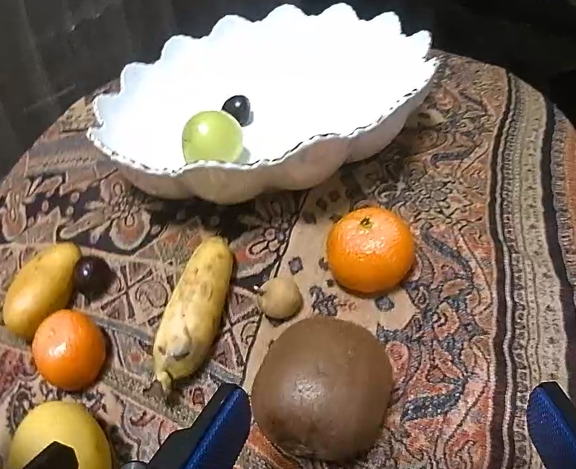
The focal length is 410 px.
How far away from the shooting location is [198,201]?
0.305 m

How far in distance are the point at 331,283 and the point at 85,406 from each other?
16.3 centimetres

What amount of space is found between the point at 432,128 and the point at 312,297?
0.191m

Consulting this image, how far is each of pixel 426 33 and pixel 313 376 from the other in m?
0.292

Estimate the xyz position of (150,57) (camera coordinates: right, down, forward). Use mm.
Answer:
(-235, -283, 597)

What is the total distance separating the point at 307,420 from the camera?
14.1 cm

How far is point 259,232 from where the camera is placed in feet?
0.891

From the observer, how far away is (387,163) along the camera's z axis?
29.9cm

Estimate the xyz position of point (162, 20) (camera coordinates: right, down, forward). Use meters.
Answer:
(-0.217, -0.335, 0.571)

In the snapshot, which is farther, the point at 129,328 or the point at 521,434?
the point at 129,328

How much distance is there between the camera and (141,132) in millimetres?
344

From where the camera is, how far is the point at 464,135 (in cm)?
31.2

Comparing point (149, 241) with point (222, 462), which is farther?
point (149, 241)

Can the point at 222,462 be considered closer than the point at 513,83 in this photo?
Yes

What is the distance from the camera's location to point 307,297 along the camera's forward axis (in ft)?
0.751

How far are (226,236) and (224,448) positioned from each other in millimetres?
190

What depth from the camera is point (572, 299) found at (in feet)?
0.623

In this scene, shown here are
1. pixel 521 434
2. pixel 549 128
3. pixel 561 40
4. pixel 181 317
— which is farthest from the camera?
pixel 561 40

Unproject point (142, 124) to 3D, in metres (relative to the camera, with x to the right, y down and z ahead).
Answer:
(-0.137, -0.100, 0.351)

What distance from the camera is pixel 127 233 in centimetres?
29.2

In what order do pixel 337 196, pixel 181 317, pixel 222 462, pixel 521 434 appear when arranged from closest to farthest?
pixel 222 462, pixel 521 434, pixel 181 317, pixel 337 196

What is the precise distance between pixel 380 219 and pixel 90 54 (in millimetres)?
545

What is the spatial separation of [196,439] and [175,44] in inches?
16.00
